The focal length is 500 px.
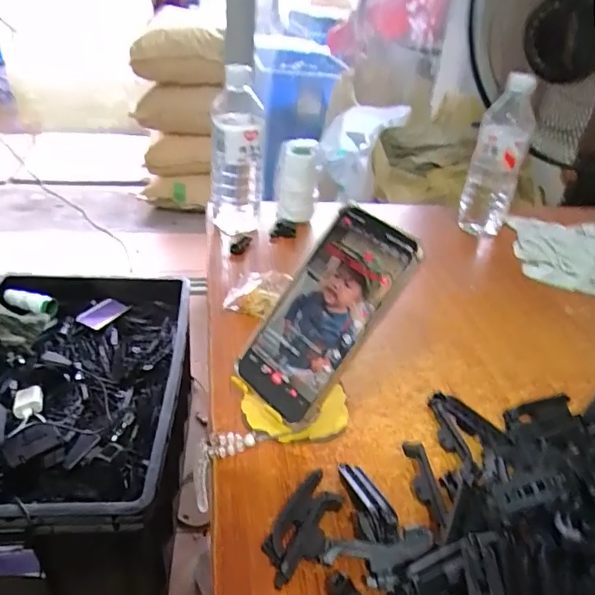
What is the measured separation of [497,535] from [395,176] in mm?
850

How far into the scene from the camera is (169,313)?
3.627 ft

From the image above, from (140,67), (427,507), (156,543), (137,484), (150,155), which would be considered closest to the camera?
(427,507)

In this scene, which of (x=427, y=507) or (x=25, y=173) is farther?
(x=25, y=173)

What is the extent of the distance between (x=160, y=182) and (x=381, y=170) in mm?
1322

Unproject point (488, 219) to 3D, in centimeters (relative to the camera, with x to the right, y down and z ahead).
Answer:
(29.5, -12.1, 77.8)

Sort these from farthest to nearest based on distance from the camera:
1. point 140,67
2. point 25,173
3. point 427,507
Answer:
1. point 25,173
2. point 140,67
3. point 427,507

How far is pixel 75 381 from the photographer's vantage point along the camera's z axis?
3.013ft

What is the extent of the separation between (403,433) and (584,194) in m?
0.77

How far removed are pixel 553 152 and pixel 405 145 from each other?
0.994ft

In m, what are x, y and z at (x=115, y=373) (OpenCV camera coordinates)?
(-0.336, 0.141, 0.929)

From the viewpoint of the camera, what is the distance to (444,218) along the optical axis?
0.85 metres

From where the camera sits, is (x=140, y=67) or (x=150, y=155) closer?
(x=140, y=67)

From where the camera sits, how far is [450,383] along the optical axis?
0.49 metres

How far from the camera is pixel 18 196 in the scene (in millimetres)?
2225

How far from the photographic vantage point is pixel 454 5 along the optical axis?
1.59 m

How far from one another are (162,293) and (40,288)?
25.6 cm

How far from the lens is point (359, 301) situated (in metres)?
0.38

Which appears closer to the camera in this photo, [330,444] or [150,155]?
[330,444]

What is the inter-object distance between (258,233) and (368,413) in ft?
1.16

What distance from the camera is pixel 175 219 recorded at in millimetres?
2109

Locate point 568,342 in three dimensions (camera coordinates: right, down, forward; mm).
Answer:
(306, 51, 570)

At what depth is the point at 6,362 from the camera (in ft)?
3.02
